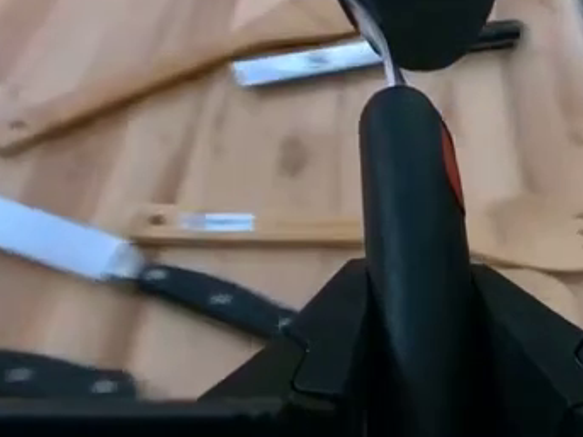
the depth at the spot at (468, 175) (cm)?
approximately 38.3 centimeters

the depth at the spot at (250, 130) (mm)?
approximately 393 millimeters

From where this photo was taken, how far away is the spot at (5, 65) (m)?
approximately 0.414 meters

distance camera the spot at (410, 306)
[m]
approximately 0.085 meters

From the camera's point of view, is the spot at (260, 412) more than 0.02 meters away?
yes

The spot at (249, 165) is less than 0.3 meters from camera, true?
no

